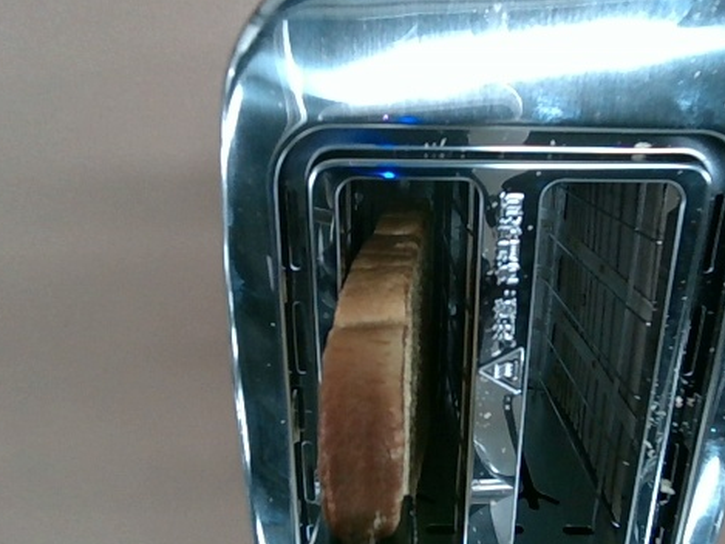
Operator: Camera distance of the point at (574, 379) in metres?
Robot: 0.250
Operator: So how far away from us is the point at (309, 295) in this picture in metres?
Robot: 0.162
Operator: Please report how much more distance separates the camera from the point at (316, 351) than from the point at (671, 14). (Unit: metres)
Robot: 0.032
